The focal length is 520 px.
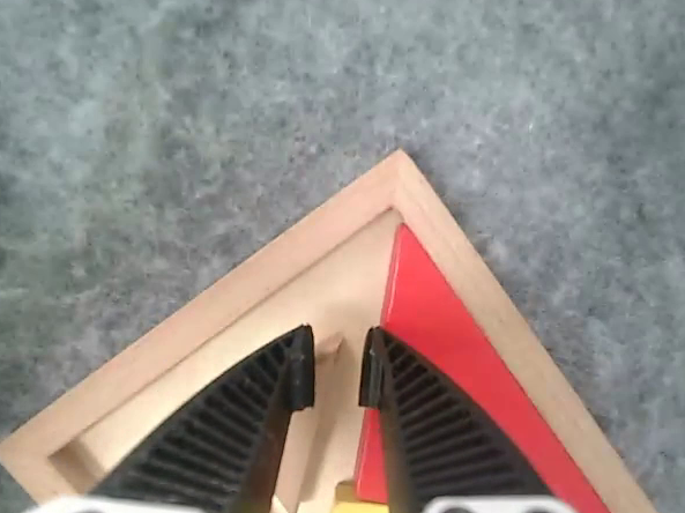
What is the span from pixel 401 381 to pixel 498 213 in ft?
0.17

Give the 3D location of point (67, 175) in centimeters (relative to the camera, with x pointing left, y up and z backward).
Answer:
(6.7, 2.0, -12.7)

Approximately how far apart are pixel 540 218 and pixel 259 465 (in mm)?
89

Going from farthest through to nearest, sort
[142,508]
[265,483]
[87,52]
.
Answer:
[87,52], [265,483], [142,508]

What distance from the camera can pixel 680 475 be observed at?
0.14 m

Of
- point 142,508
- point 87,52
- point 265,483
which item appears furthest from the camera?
point 87,52

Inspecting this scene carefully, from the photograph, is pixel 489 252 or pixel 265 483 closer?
pixel 265 483

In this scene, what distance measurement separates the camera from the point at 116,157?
0.416ft

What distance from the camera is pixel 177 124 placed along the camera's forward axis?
12.6cm

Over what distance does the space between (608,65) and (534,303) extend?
2.40 inches

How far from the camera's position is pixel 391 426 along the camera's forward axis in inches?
3.80

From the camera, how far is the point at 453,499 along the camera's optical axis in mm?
78

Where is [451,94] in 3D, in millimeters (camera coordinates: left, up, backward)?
(-26, 40, -128)

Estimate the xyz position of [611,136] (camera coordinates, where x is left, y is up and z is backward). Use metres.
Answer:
(-0.067, 0.030, -0.131)

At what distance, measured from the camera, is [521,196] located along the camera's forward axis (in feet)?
0.43

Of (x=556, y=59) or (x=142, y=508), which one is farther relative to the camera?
(x=556, y=59)

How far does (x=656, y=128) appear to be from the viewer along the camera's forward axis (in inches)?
5.18

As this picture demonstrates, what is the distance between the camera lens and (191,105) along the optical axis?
0.13 meters

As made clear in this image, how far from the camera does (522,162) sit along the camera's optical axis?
0.13 metres

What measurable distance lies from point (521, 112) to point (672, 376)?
0.08 meters

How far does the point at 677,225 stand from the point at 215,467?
12.4 cm
